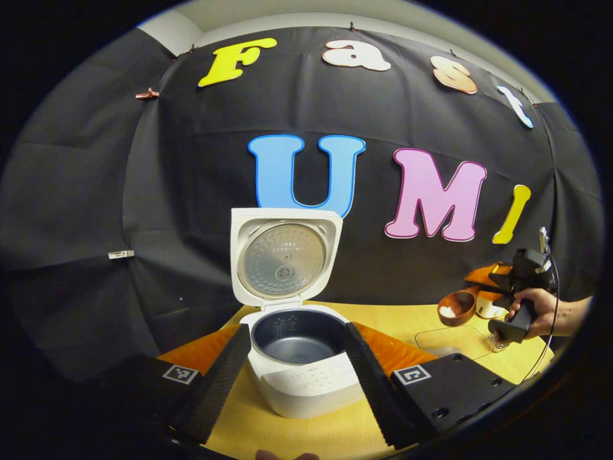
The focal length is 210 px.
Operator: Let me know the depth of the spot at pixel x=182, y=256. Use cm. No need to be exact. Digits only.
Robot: 66
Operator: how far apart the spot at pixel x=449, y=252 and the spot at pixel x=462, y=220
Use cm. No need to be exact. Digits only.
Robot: 13
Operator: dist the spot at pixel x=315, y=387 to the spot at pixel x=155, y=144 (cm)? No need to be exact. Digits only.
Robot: 90
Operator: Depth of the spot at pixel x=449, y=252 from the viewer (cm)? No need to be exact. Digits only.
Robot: 55
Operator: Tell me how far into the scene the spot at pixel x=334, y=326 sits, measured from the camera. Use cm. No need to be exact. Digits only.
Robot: 40
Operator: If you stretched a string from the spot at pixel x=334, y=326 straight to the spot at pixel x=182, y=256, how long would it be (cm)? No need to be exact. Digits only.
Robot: 60
